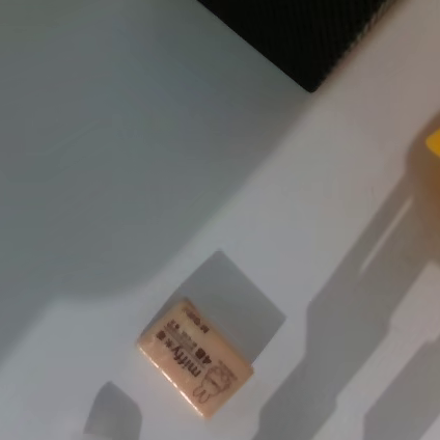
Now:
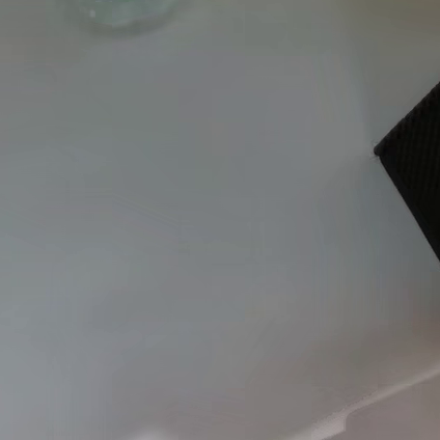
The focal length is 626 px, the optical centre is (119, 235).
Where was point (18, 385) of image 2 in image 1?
out of view
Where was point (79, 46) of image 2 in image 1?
out of view
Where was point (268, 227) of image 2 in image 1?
[92, 79]
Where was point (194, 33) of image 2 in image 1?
out of view
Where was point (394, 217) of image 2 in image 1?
[200, 24]
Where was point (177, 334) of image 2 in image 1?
[48, 208]
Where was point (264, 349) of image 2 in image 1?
[129, 189]
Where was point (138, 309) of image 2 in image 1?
[4, 201]
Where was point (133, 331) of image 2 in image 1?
[7, 223]
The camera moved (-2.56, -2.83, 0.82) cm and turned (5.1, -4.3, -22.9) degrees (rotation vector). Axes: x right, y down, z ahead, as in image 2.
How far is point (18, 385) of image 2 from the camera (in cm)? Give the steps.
In image 1: out of view, so can't triangulate
Estimated depth ≈ 20.1 cm
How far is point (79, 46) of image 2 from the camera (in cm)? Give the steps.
In image 1: out of view, so can't triangulate
Estimated depth ≈ 23.0 cm
